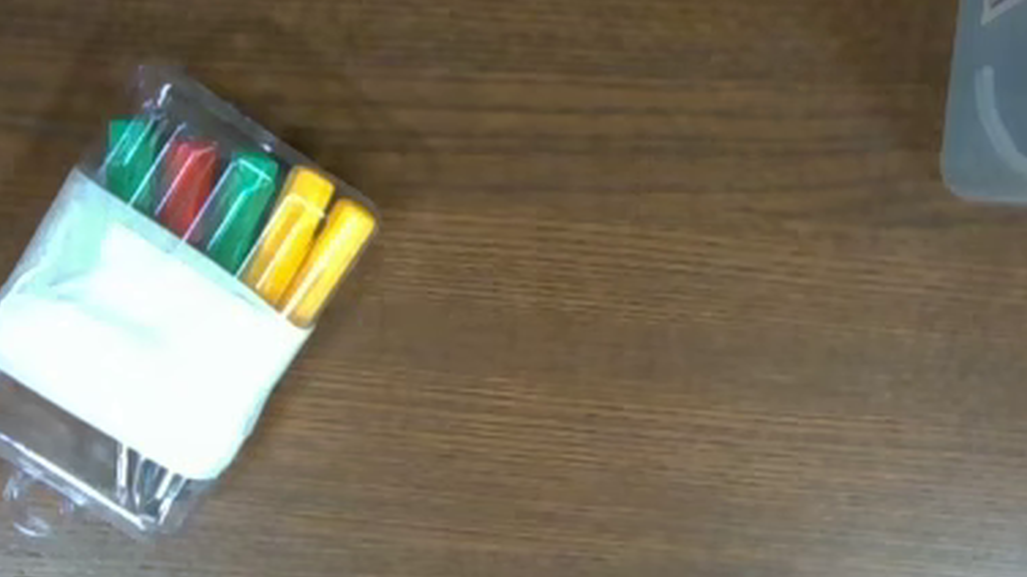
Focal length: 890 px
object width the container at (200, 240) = 6.8 centimetres
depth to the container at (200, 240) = 22.2 centimetres
